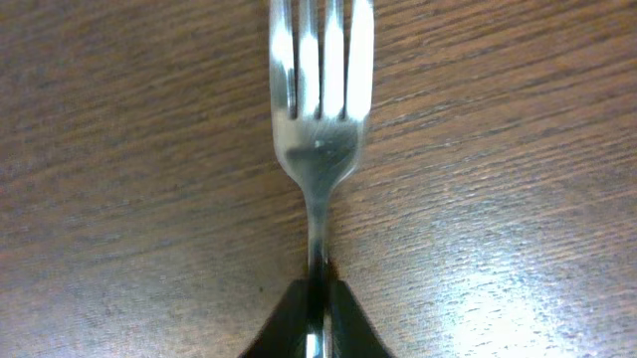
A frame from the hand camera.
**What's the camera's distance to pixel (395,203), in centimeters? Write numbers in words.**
nine centimetres

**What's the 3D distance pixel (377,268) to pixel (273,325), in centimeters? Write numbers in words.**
four centimetres

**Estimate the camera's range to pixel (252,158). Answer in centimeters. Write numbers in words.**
nine centimetres

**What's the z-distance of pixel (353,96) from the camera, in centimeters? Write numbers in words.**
nine centimetres

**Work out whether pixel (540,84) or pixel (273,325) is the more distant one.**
pixel (540,84)

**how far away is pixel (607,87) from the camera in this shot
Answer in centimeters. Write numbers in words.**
nine centimetres

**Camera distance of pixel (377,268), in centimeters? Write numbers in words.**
ten centimetres

